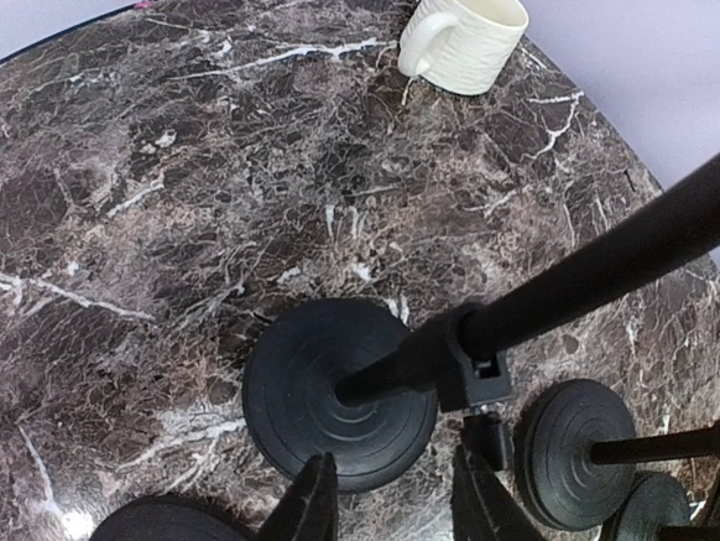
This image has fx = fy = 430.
To put the cream mug at the stand seen at (339, 380), which way in the frame must it move? Answer with up or down. Answer: Down
Answer farther or closer: relative to the camera, which way must the stand seen at (339, 380) move to reach the cream mug? Answer: Farther
Taking the cream mug as the reference point, is the stand seen at (339, 380) to the right or to the left in the picture? Answer: Left
